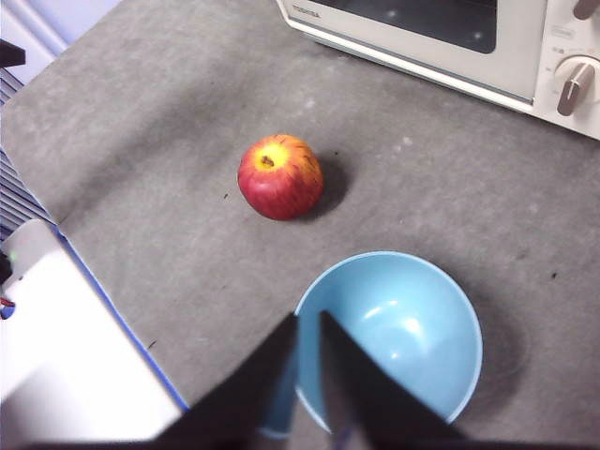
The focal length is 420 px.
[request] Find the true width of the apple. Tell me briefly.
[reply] Close to 71 mm.
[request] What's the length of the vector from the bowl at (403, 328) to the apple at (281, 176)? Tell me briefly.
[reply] Just about 154 mm.
